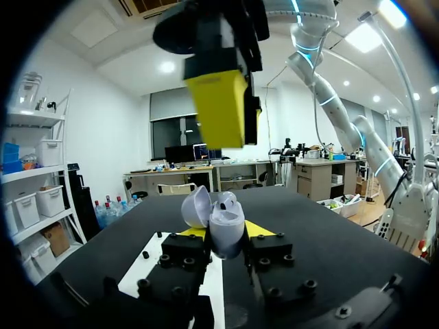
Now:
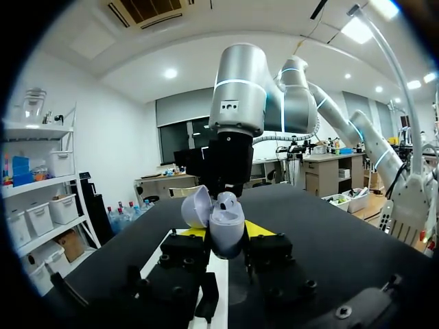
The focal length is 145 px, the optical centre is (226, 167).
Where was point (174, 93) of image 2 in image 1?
[170, 88]
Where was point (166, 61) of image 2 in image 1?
[165, 54]
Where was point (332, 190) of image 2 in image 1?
[324, 195]
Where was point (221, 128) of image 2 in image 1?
moved
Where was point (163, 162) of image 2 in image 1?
[154, 157]
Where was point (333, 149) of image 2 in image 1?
[326, 154]
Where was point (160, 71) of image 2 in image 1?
[157, 64]
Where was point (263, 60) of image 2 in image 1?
moved
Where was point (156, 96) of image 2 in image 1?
[152, 89]
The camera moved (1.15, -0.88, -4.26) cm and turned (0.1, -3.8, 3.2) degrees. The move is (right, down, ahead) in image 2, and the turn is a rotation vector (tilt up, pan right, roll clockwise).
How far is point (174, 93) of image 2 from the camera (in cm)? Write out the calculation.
In image 1: (170, 88)
Lens distortion: too large to triangulate
Estimated depth ≈ 280.3 cm
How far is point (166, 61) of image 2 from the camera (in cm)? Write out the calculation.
In image 1: (165, 54)
Lens distortion: too large to triangulate
Estimated depth ≈ 161.5 cm
